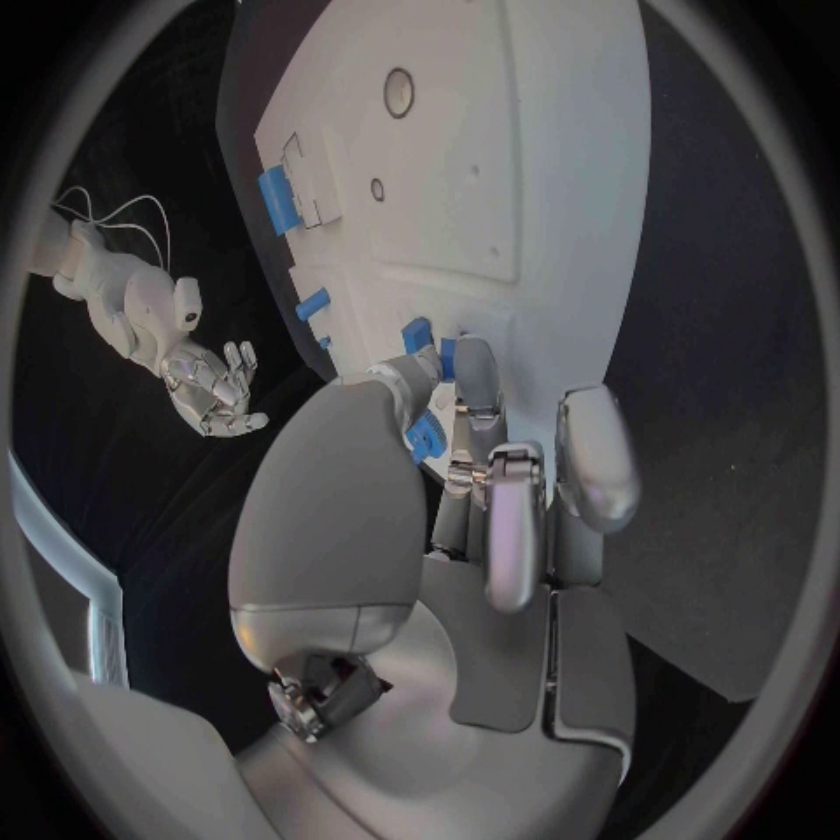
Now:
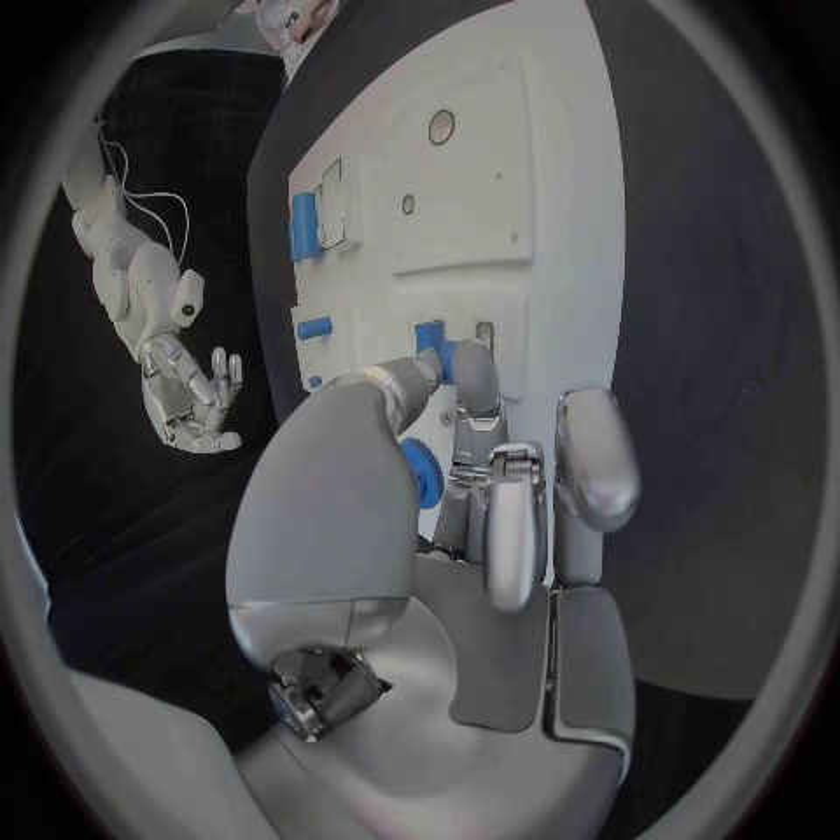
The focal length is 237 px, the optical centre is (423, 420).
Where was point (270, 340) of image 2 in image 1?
[276, 285]
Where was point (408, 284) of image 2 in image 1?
[393, 269]
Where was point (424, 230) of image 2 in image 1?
[399, 222]
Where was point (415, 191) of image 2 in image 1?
[382, 176]
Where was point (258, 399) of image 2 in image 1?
[276, 328]
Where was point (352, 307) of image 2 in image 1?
[345, 277]
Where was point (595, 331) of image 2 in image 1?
[579, 363]
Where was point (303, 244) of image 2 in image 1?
[281, 221]
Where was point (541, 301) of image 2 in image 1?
[525, 320]
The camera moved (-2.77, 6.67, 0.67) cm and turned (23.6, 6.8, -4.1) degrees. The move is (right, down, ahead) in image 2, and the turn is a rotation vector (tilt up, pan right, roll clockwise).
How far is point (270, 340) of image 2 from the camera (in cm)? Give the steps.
In image 1: (276, 285)
Lens distortion: too large to triangulate
Estimated depth ≈ 47.0 cm
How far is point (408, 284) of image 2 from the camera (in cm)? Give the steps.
In image 1: (393, 269)
Lens distortion: too large to triangulate
Estimated depth ≈ 17.8 cm
